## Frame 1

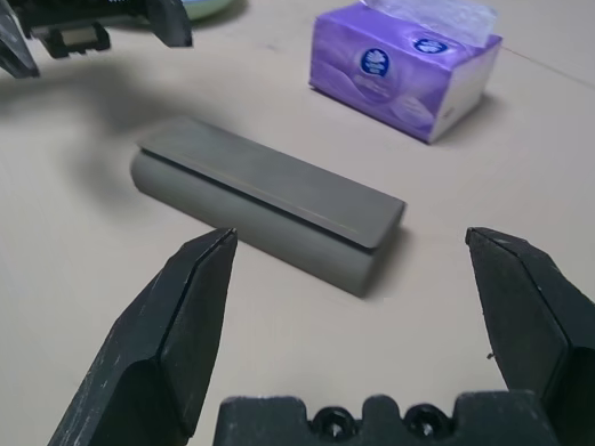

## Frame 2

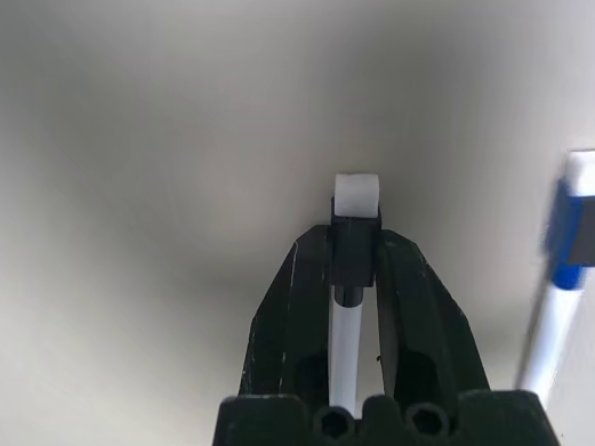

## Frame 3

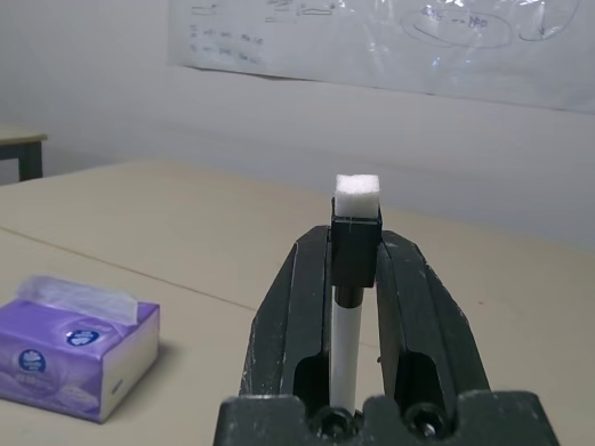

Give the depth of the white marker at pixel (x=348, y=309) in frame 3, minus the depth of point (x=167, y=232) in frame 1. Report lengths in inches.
-4.6 in
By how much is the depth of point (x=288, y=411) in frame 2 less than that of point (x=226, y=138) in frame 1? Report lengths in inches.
8.1 in
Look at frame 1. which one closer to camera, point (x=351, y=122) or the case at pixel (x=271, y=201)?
the case at pixel (x=271, y=201)
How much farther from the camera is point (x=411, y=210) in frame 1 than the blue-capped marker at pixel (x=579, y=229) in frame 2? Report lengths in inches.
6.0 in
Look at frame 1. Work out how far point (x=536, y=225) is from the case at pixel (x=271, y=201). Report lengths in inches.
6.7 in
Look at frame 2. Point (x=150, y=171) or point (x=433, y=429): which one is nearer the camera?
point (x=433, y=429)
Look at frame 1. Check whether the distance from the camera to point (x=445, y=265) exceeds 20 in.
nope
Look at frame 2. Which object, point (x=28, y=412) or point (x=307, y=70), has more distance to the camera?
point (x=28, y=412)
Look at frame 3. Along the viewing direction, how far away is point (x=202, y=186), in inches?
43.3 in
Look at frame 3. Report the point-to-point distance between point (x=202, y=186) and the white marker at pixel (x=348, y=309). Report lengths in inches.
39.6 in
